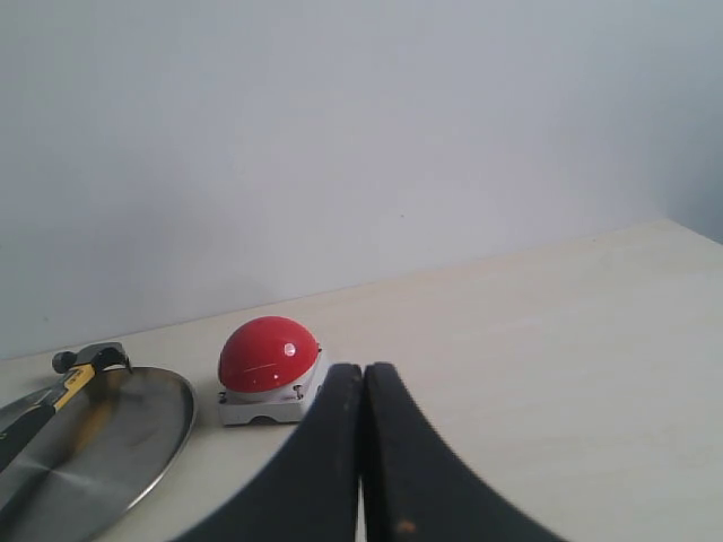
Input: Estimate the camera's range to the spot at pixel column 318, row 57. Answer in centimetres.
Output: 60.3 centimetres
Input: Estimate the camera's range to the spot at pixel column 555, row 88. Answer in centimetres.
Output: 63.9 centimetres
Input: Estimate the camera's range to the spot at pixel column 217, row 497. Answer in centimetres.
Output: 41.1 centimetres
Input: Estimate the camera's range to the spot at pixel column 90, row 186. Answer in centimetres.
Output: 64.1 centimetres
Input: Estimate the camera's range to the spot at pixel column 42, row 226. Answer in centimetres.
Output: 65.5 centimetres
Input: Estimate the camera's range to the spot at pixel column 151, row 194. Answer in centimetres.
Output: 65.1 centimetres
